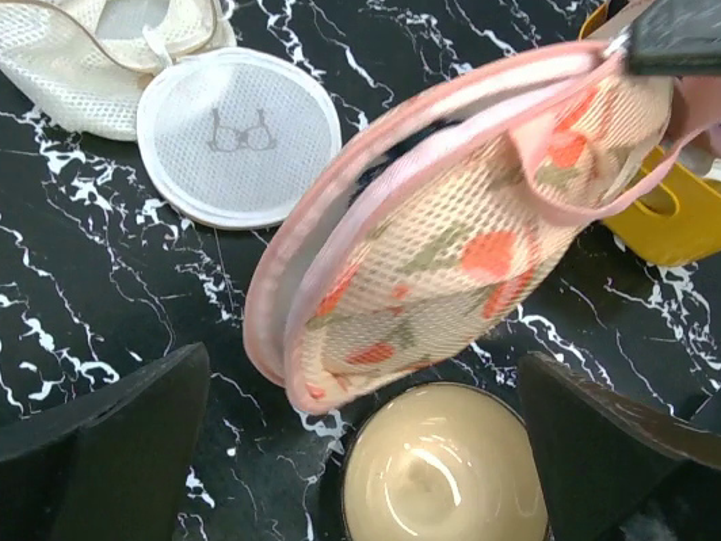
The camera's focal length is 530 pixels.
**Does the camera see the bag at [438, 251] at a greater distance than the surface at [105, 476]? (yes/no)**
yes

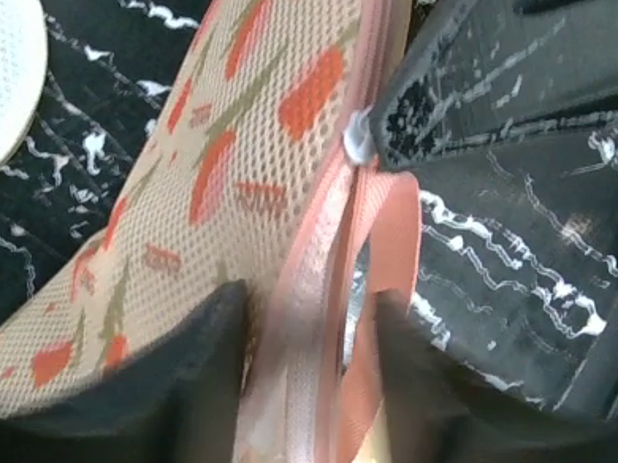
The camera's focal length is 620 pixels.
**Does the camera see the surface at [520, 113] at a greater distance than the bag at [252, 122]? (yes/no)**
no

